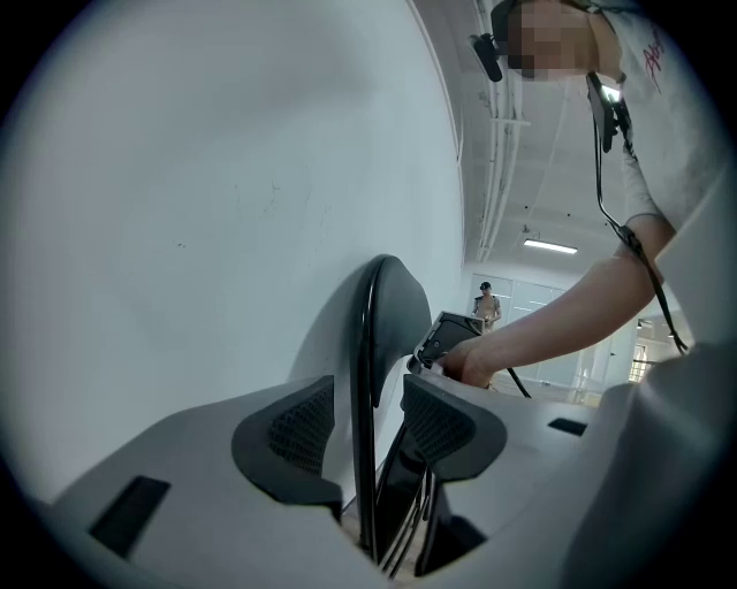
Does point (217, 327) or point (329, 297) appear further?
point (329, 297)

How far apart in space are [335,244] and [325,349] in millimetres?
118

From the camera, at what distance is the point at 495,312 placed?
9.408ft

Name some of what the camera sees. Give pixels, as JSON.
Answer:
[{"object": "frame tube", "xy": [364, 379]}]

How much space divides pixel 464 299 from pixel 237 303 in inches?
175.72

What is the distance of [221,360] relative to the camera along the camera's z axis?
0.314ft

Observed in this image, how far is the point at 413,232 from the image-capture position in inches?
16.12

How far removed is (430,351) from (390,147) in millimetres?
350

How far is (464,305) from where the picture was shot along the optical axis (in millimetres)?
3833

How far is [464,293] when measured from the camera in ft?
12.704

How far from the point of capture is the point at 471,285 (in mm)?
3837

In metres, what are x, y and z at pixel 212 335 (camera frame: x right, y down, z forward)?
(-0.102, 0.028, 0.090)

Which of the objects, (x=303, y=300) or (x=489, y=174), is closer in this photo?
(x=303, y=300)

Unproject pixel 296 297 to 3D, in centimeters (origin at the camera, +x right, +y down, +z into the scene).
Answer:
(-6.3, 0.4, 14.8)

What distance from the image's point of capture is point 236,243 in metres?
0.096

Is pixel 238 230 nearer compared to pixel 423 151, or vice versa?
pixel 238 230

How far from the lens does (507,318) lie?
10.849 feet

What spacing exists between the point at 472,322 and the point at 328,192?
257 mm
